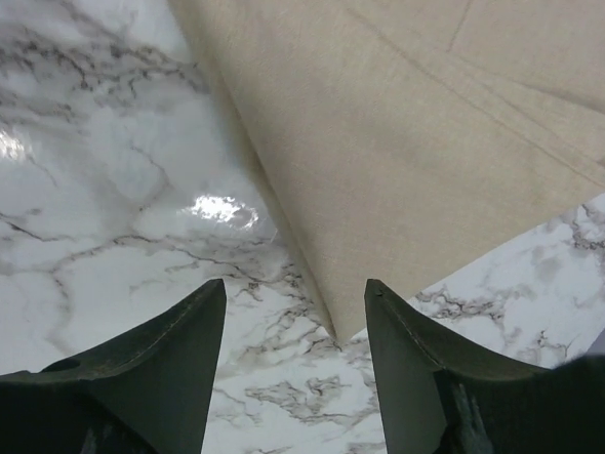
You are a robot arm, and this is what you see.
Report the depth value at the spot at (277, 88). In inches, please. 6.7
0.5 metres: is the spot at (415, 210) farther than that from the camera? Nope
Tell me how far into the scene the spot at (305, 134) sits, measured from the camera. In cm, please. 18.3
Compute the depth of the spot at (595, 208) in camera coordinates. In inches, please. 11.5
